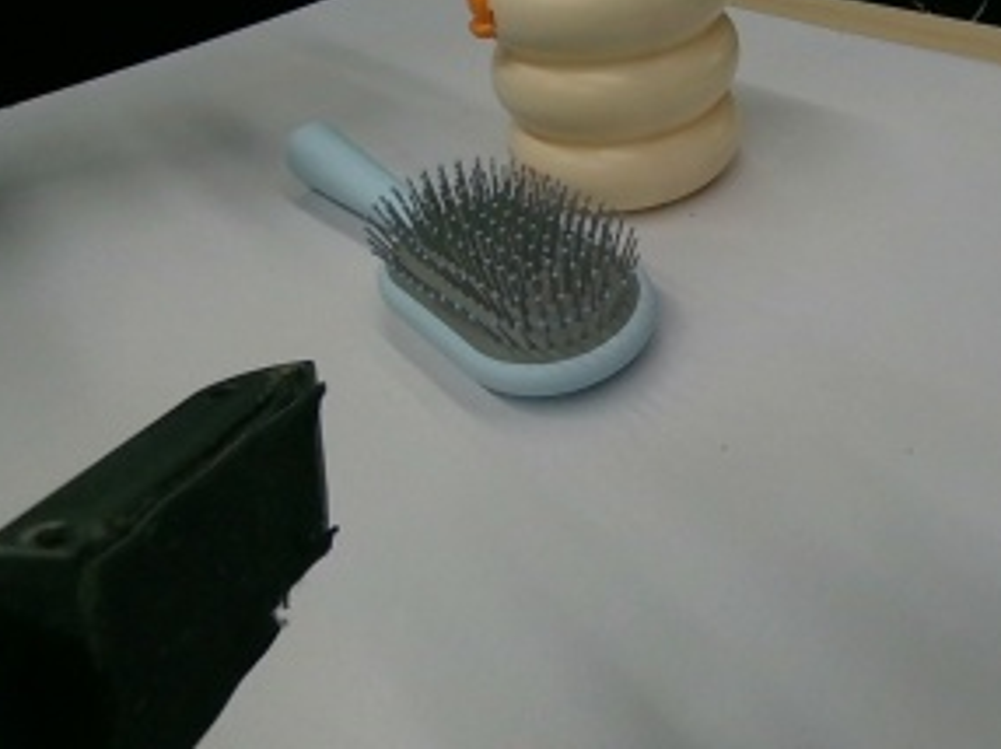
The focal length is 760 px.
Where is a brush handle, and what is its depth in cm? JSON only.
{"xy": [334, 166], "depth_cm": 33.6}
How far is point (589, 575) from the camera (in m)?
0.195
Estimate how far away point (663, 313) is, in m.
0.269
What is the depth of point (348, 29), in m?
0.550
